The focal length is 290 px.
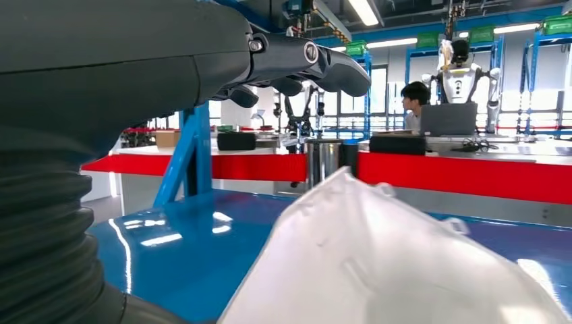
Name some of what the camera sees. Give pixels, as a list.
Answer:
- laptop (449,119)
- person (415,101)

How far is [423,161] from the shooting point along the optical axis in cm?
42.6
